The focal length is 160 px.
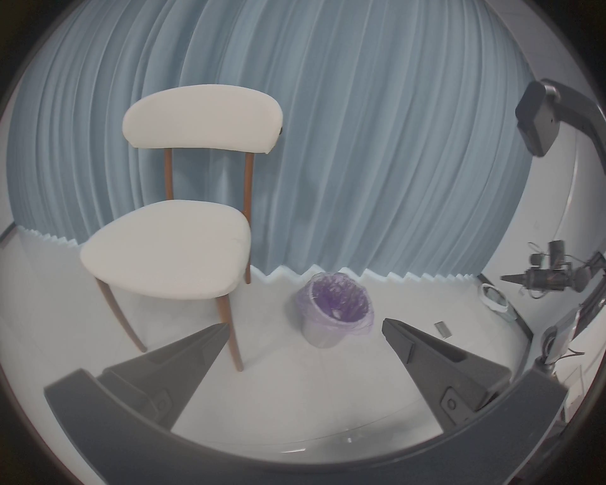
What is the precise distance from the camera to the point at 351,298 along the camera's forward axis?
0.598 metres

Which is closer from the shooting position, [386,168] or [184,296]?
[184,296]

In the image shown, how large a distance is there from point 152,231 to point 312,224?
0.600 meters

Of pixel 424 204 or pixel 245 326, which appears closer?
pixel 245 326

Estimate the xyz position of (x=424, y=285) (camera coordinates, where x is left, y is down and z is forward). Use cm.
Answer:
(-96.9, 34.2, 110.1)

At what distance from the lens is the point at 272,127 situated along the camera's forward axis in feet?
1.135

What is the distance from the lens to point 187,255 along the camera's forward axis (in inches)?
10.37

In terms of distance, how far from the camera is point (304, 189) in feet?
2.280

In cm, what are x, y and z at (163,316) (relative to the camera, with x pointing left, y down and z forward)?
(57.2, 30.0, 50.6)

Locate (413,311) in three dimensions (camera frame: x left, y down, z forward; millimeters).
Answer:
(-691, 427, 858)

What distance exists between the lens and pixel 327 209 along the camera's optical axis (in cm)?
77.5

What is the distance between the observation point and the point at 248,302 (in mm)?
738

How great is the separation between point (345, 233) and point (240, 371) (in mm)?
752

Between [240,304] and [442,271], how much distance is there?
62.57 inches

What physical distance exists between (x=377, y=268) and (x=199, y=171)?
113.9 centimetres

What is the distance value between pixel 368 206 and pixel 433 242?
1.995 ft

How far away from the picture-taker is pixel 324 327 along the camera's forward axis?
0.487m

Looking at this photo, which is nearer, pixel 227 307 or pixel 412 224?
pixel 227 307

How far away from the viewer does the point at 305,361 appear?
55.4 centimetres

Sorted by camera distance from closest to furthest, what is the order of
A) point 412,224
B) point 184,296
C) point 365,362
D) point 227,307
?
point 184,296 < point 227,307 < point 365,362 < point 412,224

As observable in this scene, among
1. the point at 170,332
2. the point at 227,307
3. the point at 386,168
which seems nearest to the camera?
the point at 227,307

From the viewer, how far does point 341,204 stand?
0.774m

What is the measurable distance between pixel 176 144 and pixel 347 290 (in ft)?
2.505
